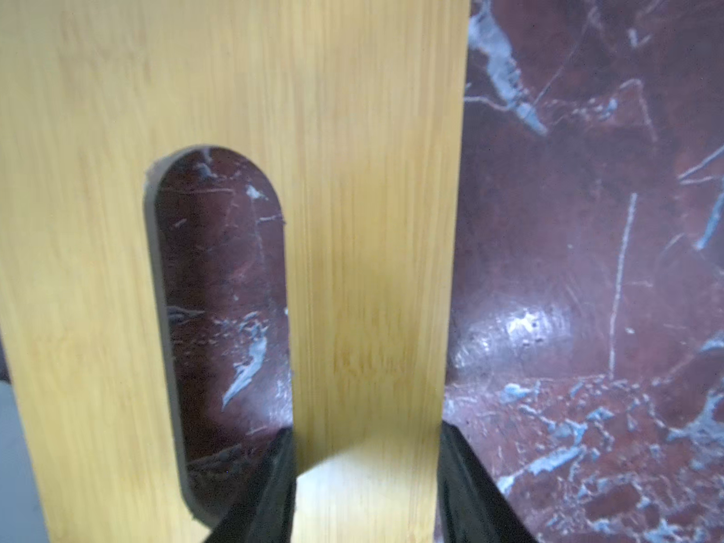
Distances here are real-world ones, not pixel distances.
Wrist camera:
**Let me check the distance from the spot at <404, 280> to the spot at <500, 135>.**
2.1 in

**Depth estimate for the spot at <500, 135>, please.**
3.7 in

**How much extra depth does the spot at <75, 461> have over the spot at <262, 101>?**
0.9 in

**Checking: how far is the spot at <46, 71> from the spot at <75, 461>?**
4.2 in

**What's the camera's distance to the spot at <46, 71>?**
3.1 in

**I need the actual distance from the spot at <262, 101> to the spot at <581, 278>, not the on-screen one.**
4.4 in

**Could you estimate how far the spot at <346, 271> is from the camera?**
3.3 in

